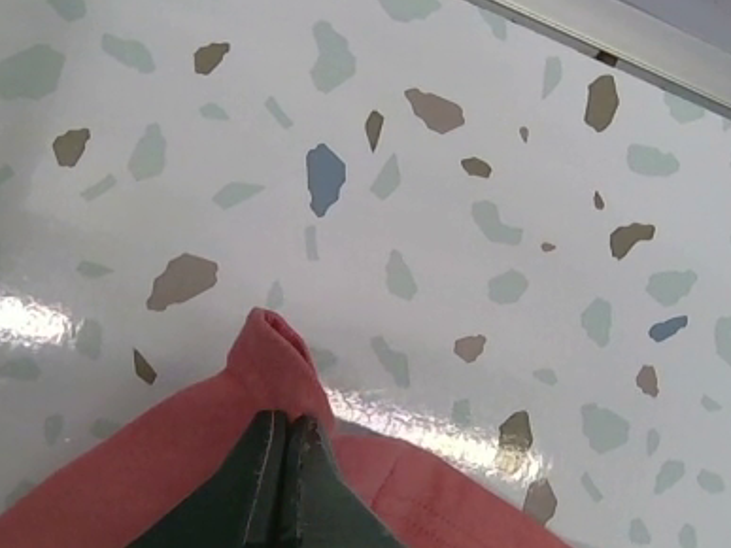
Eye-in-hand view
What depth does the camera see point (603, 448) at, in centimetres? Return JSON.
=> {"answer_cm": 24.5}
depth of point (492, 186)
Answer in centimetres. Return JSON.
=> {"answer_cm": 24.2}
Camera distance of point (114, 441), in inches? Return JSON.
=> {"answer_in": 7.8}
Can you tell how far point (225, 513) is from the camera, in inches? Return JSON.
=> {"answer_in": 3.6}
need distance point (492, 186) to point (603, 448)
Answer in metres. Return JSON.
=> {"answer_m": 0.094}
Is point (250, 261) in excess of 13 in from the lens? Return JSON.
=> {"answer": false}
